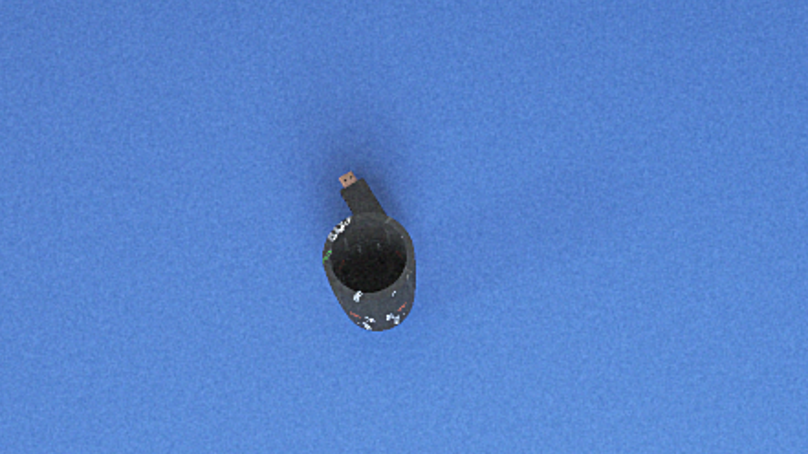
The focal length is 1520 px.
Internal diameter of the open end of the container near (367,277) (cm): 3.6
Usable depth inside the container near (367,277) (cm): 6.7
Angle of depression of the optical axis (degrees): 71
